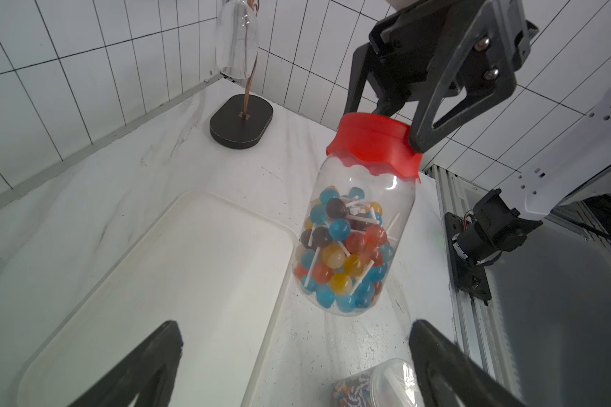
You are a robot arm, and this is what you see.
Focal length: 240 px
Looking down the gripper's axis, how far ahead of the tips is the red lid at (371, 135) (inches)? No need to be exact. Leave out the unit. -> 4
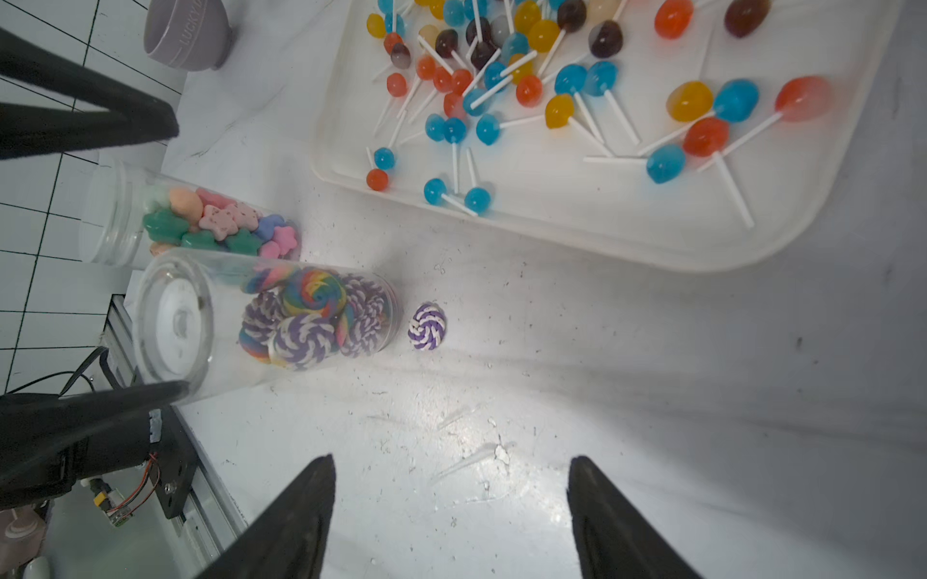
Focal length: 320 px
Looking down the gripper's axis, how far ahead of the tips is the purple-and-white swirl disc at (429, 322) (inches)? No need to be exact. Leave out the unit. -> 4
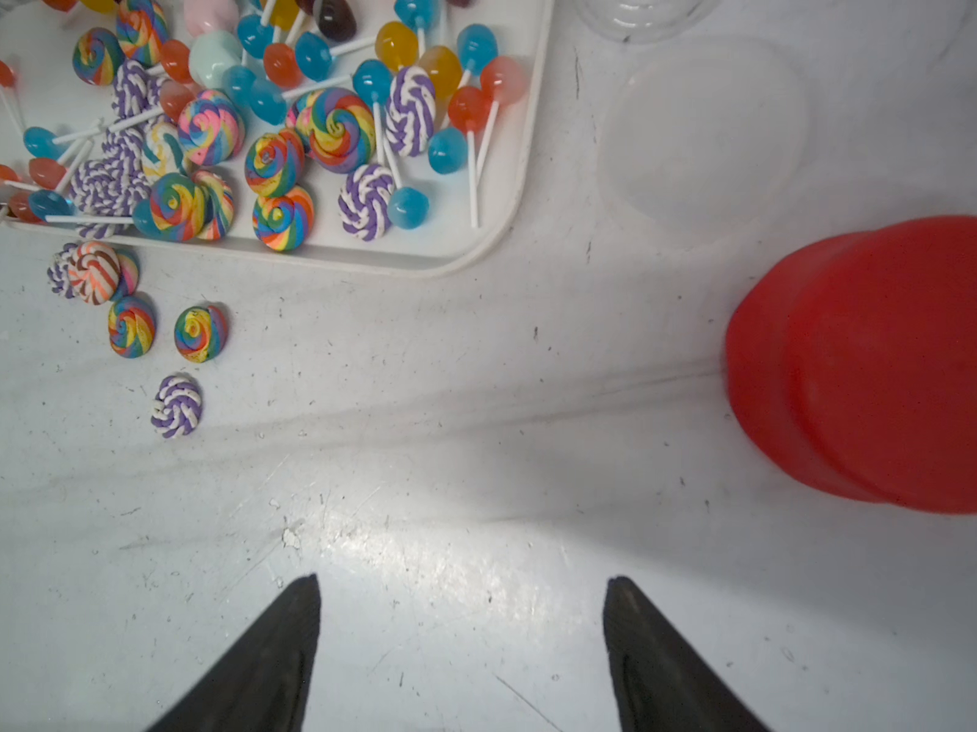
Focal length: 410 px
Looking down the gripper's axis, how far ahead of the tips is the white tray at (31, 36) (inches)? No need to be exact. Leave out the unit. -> 8
